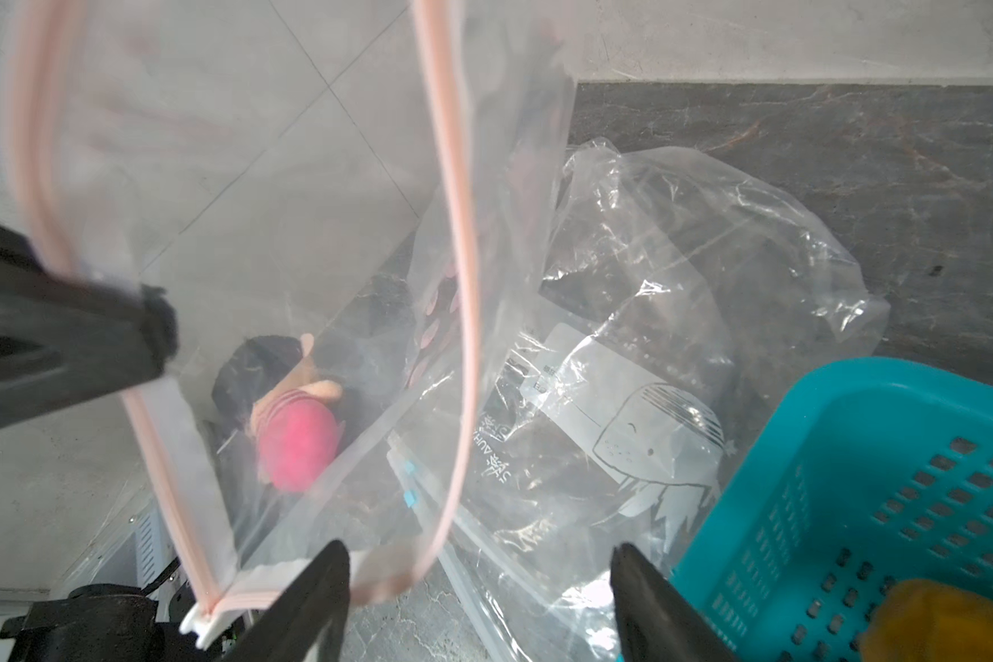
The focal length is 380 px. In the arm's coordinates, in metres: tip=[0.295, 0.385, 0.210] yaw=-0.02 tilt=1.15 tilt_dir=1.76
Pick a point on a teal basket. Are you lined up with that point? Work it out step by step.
Teal basket: at (892, 480)
Going straight down, the gripper lands at: (616, 611)
Gap right in the image ≈ 0.139 m
Gap up in the image ≈ 0.041 m
Image right, in the arm's axes = (cos(yaw), sin(yaw)) = (cos(-0.02), sin(-0.02)) = (1.000, -0.020)
Image up, in the arm's axes = (-sin(yaw), cos(yaw)) = (0.020, 1.000)
Move = gap right × image right + gap up × image up = 0.139 × (1.000, -0.020) + 0.041 × (0.020, 1.000) = (0.140, 0.038) m
New position = tip + move = (0.295, 0.385) + (0.140, 0.038) = (0.435, 0.423) m
Distance to move = √(0.140² + 0.038²) = 0.145 m
Lined up (within 0.02 m)? 0.145 ≥ 0.02, so no
